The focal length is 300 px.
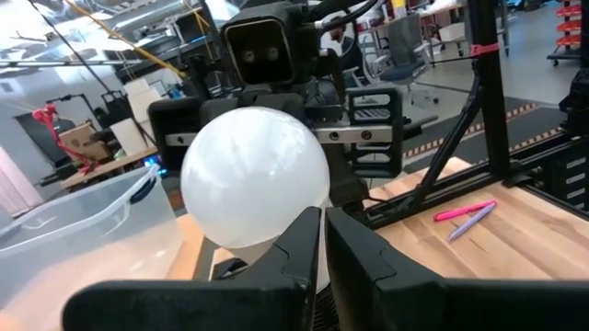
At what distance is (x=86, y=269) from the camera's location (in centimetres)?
70.5

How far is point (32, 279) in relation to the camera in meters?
0.703

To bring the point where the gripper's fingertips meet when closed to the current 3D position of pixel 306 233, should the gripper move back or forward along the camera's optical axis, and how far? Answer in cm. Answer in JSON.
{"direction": "back", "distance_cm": 2.6}

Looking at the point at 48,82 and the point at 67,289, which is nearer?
the point at 67,289

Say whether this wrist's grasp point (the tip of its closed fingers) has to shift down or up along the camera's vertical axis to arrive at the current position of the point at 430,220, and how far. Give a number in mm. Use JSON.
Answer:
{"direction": "down", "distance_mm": 100}

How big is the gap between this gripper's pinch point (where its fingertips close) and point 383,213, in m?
0.667

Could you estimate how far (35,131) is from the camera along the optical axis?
4311 mm

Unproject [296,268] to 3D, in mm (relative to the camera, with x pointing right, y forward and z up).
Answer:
(0, 63, -21)

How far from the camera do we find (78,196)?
3.036ft

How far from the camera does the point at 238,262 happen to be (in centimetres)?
75.6

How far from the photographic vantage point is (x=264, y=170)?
134mm

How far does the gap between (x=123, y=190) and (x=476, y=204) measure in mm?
975

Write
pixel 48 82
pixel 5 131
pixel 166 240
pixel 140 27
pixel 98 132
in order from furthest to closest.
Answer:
pixel 140 27, pixel 48 82, pixel 5 131, pixel 98 132, pixel 166 240

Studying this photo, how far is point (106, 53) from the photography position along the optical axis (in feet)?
16.444

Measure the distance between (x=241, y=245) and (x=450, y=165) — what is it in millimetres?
860

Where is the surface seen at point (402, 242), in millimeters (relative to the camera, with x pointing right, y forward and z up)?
(232, 655, -162)

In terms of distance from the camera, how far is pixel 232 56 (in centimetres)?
22.7

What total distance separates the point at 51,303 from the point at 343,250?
0.969 metres

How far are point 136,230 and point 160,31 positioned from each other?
5.534 metres

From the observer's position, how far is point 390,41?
13.989 feet

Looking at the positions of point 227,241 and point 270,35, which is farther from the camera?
point 270,35

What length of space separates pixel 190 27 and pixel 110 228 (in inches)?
212.60

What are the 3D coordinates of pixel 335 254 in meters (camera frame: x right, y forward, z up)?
(0.012, 0.091, -0.026)

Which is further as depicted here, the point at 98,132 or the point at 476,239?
the point at 98,132

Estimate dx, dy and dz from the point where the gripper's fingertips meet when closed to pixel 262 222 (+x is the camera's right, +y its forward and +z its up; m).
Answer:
(-0.025, 0.019, -0.004)

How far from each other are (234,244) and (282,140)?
5.1cm

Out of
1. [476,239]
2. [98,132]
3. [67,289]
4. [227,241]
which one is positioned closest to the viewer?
[227,241]
